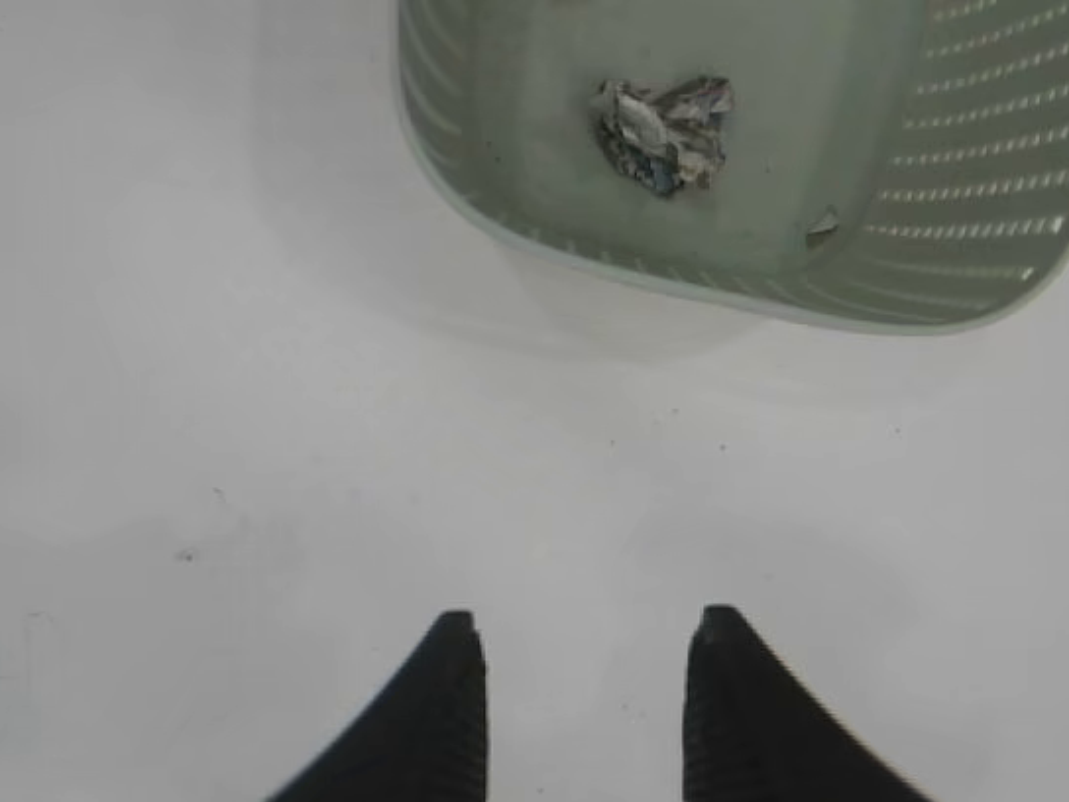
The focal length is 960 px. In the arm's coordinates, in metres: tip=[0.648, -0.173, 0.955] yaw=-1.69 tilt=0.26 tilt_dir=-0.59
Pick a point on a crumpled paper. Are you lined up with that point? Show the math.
Crumpled paper: at (657, 122)
Spot straight below the gripper: (502, 413)
Offset right in the image ≈ 0.038 m
Offset up in the image ≈ 0.078 m
Image right, in the arm's axes = (cos(yaw), sin(yaw)) = (cos(-1.69), sin(-1.69)) = (-0.119, -0.993)
Image up, in the arm's axes = (-sin(yaw), cos(yaw)) = (0.993, -0.119)
Move = offset right × image right + offset up × image up = 0.038 × (-0.119, -0.993) + 0.078 × (0.993, -0.119) = (0.073, -0.047) m
New position = tip + move = (0.648, -0.173) + (0.073, -0.047) = (0.721, -0.220) m
Length of the move = √(0.073² + (-0.047)²) = 0.087 m
Lined up (within 0.02 m)? 0.087 ≥ 0.02, so no
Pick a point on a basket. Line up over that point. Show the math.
Basket: at (983, 219)
Spot straight below the gripper: (502, 413)
Offset right in the image ≈ 0.114 m
Offset up in the image ≈ 0.054 m
Image right, in the arm's axes = (cos(yaw), sin(yaw)) = (cos(-1.69), sin(-1.69)) = (-0.119, -0.993)
Image up, in the arm's axes = (-sin(yaw), cos(yaw)) = (0.993, -0.119)
Move = offset right × image right + offset up × image up = 0.114 × (-0.119, -0.993) + 0.054 × (0.993, -0.119) = (0.040, -0.120) m
New position = tip + move = (0.648, -0.173) + (0.040, -0.120) = (0.688, -0.293) m
Length of the move = √(0.040² + (-0.120)²) = 0.126 m
Lined up already (within 0.02 m)? 0.126 ≥ 0.02, so no
